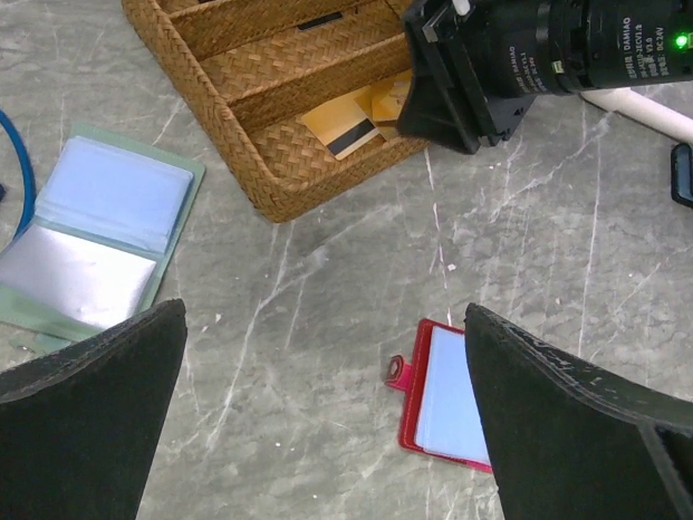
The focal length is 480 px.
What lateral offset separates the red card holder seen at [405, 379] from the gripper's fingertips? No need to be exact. right: 5 cm
